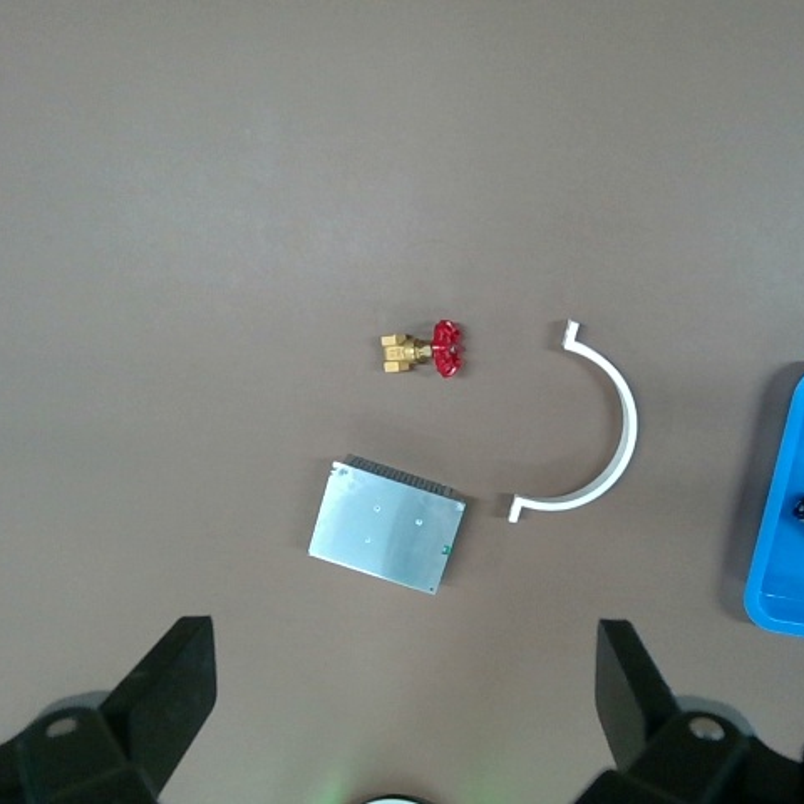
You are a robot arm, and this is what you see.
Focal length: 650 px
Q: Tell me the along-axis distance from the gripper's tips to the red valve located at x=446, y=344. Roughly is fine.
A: around 17 in
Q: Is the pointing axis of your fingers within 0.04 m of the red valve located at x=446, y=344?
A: nope
